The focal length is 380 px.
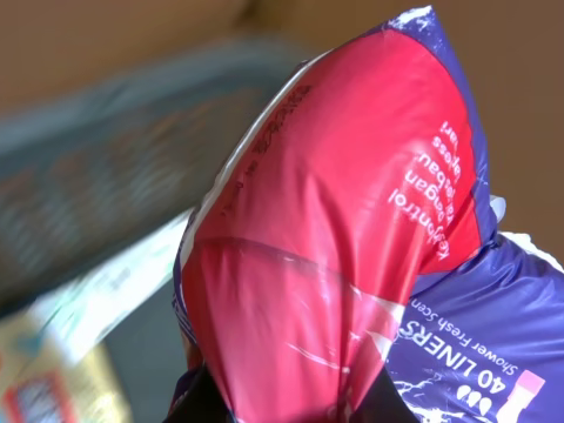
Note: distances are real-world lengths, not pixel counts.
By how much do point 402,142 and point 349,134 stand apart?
0.035 ft

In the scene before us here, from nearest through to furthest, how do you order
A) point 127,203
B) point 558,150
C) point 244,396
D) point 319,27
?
point 244,396 → point 127,203 → point 558,150 → point 319,27

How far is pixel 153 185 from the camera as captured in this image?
1.115 ft

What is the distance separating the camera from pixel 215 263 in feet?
0.219

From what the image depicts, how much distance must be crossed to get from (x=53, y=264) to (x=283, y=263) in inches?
14.70

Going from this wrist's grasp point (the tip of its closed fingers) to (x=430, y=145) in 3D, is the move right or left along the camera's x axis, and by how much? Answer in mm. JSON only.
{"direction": "right", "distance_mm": 31}

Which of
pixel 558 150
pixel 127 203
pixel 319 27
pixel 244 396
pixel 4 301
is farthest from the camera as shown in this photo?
pixel 319 27

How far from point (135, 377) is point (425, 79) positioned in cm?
43.8

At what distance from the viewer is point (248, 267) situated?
0.065 meters

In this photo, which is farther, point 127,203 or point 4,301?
point 4,301

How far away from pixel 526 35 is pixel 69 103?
495 millimetres

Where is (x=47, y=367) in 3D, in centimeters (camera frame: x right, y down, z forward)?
(-22.5, 15.0, 36.3)

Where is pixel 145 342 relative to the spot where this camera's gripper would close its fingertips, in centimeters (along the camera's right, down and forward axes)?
(-15.3, 11.4, 33.3)

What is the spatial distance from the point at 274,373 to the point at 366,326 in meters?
0.017

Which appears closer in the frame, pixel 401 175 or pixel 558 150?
pixel 401 175

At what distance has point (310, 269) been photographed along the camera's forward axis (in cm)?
6.4

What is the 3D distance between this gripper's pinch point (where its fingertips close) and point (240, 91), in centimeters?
24.5

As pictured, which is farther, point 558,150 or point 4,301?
point 558,150

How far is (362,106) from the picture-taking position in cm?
7.4

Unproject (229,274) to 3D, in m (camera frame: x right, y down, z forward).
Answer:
(-0.009, 0.011, 0.065)

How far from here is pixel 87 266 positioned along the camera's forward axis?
1.348 feet

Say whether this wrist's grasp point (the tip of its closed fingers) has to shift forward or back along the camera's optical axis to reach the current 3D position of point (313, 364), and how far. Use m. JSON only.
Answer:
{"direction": "back", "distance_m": 0.033}

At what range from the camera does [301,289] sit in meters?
0.063

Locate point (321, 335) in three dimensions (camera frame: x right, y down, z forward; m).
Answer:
(0.006, 0.020, 0.063)

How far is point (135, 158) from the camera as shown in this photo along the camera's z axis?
29.2cm

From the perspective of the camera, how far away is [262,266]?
0.211ft
